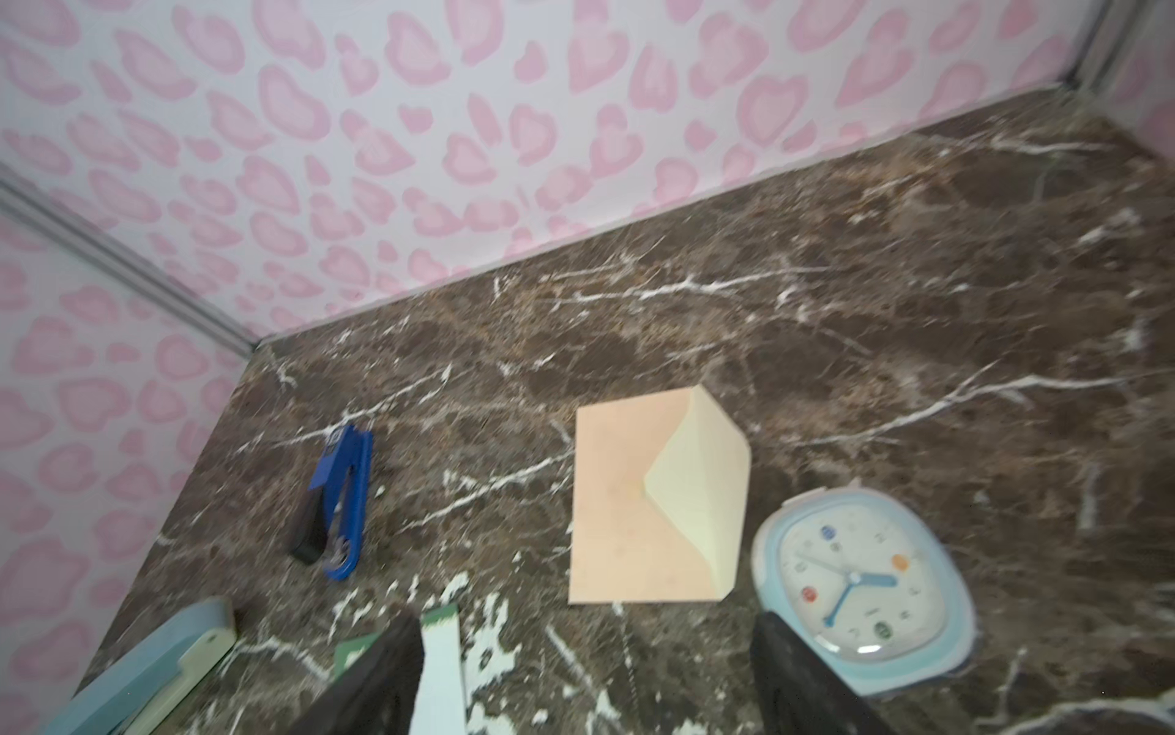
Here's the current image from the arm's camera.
Starting at the envelope in the picture, would you move down or up to reach the round white-and-blue clock?
=> down
Which is it in the photo: is the blue stapler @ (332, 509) to the left or to the right of the envelope?
=> left
Is the round white-and-blue clock to the right of the blue stapler or to the left of it, in the image?
=> right
does moving the round white-and-blue clock to the blue stapler mean bringing it closer to the camera or farther from the camera?
=> farther
would the round white-and-blue clock travel farther from the camera or closer to it on its way to the envelope?
=> farther
